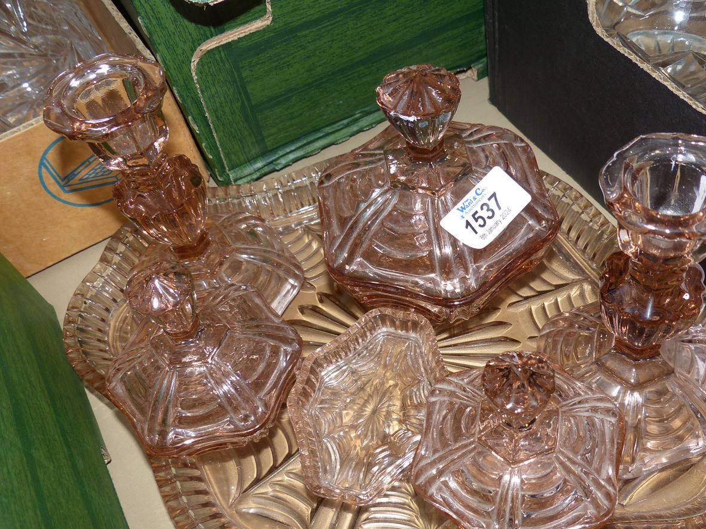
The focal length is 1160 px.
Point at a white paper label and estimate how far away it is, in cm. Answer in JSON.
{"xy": [486, 210], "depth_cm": 53.3}
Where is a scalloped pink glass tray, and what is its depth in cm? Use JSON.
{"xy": [399, 523], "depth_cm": 50.5}
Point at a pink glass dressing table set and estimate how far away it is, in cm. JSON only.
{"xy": [416, 348], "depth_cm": 52.6}
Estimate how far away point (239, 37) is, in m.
0.571
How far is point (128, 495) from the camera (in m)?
0.544
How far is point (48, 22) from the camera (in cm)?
69.7
